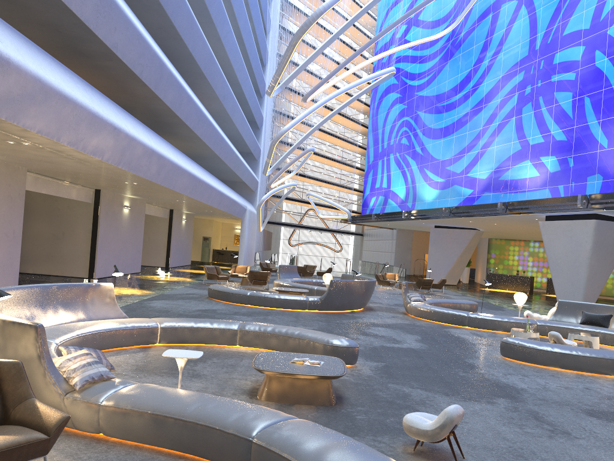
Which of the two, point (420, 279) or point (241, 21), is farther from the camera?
point (241, 21)

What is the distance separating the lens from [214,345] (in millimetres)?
9411

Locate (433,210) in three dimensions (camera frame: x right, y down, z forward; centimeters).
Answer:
(745, -226, 3136)

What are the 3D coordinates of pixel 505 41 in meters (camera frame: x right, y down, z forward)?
(10.67, -11.13, 28.61)

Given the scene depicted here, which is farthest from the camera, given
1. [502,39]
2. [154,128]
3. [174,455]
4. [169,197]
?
[502,39]

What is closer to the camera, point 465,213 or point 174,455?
point 174,455

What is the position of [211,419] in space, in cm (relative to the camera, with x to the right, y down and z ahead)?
(-79, 142, 441)

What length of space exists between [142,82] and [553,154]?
719 inches

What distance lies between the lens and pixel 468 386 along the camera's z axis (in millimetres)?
7887

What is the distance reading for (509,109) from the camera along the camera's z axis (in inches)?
1096

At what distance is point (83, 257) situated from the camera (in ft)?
66.8

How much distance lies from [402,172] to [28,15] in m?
30.0

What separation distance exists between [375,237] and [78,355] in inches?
2154

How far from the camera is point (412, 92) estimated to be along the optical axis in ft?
126

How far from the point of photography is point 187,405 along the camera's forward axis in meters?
4.63

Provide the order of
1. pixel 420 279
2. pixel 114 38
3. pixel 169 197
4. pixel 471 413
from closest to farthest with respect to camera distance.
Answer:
1. pixel 471 413
2. pixel 114 38
3. pixel 169 197
4. pixel 420 279

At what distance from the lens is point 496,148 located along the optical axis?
93.8 ft

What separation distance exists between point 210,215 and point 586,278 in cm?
2301

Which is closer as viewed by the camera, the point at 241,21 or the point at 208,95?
the point at 208,95

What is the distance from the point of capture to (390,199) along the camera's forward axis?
40803 millimetres

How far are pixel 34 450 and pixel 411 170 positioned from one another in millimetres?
35980

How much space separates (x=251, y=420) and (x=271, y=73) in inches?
1115

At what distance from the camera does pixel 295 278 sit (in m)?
24.0
